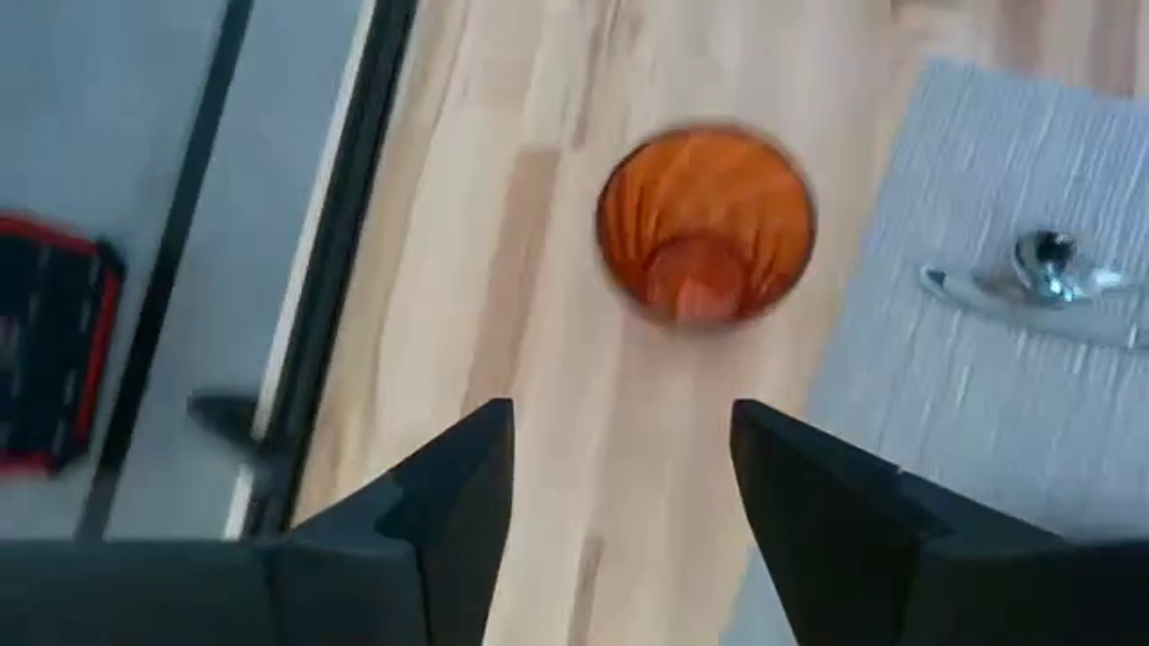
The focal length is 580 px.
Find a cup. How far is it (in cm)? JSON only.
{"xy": [706, 223], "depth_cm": 23.4}
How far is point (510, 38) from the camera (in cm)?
40.5
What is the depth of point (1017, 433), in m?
0.308
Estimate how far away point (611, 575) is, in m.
0.330
